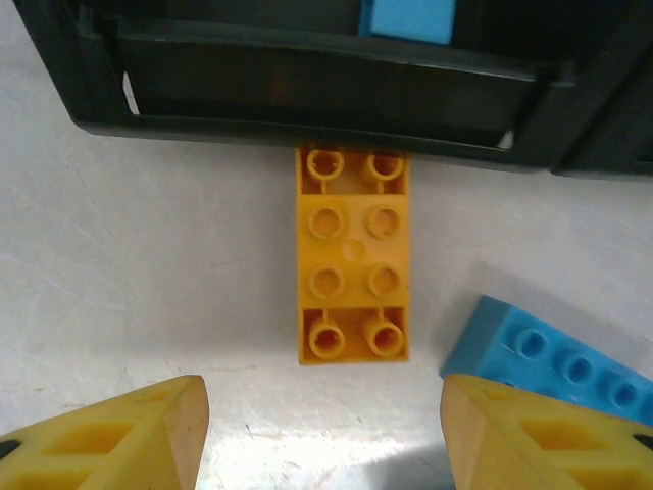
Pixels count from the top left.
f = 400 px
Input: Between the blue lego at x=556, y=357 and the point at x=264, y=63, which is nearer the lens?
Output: The point at x=264, y=63.
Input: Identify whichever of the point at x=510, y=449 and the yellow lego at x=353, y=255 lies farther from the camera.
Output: The yellow lego at x=353, y=255.
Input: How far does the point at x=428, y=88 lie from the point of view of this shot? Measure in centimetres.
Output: 8.9 cm.
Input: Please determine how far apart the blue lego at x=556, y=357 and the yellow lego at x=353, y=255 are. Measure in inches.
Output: 2.7 in.
